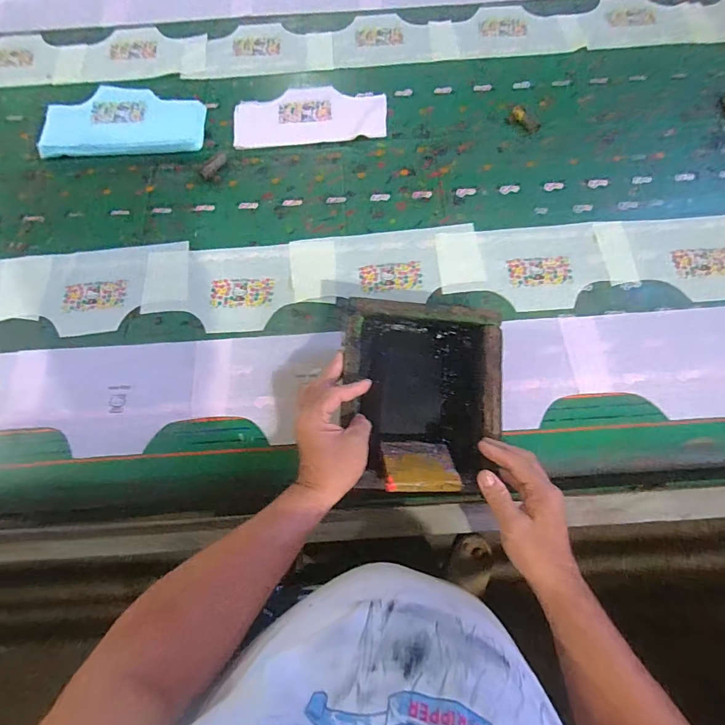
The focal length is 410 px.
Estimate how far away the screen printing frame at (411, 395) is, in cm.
55.5
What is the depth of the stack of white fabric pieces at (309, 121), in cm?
79.8
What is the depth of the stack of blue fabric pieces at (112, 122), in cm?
80.4
